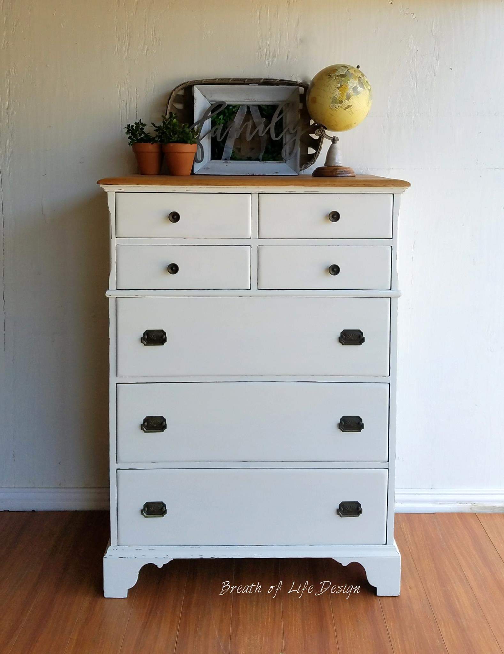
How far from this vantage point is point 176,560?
7.43ft

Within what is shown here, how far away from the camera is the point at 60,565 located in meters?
2.21

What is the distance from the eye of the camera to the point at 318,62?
233cm

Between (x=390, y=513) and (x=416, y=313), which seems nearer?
(x=390, y=513)

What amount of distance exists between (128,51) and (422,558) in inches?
84.4

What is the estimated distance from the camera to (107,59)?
7.64ft

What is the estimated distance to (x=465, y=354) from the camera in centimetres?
253

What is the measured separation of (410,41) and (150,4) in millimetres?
966

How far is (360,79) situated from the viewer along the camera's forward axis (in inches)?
83.0

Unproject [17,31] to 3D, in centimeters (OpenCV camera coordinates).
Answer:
(-86, -109, 231)

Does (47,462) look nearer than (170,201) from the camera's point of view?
No

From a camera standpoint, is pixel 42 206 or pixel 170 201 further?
pixel 42 206

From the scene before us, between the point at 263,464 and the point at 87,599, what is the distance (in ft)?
2.35

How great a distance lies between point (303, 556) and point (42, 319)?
134cm

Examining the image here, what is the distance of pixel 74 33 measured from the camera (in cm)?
231

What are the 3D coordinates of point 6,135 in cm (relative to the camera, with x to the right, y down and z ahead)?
(-93, -72, 238)

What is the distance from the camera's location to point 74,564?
2217 millimetres

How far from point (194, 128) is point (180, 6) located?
463 millimetres

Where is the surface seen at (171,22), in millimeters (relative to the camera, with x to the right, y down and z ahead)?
(-296, -1120, 2311)

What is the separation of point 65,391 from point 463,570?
1639mm

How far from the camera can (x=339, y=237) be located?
1930 mm
